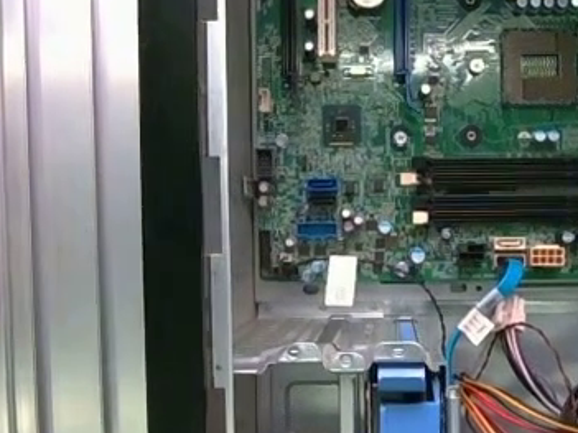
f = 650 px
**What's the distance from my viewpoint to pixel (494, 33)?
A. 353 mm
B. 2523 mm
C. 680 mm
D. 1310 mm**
A

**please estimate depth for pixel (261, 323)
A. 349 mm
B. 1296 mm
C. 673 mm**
A

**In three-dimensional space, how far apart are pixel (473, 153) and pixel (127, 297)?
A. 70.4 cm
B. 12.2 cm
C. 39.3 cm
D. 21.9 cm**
D

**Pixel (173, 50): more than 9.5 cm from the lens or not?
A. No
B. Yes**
B

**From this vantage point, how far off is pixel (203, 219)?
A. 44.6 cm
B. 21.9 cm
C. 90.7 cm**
B

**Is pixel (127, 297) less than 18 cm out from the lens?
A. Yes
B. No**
B

